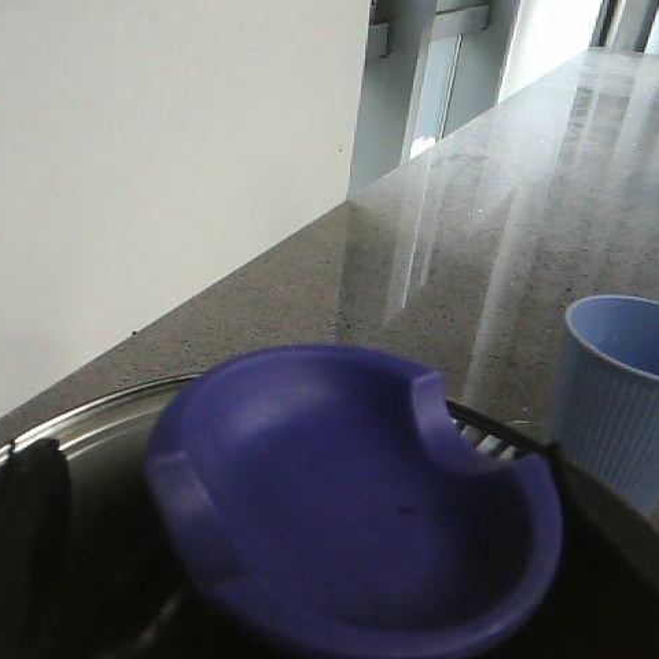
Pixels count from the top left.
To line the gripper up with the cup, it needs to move 164 mm right.
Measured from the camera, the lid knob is 112 mm away.
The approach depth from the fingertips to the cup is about 182 mm.
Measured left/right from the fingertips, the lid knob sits 11 mm right.
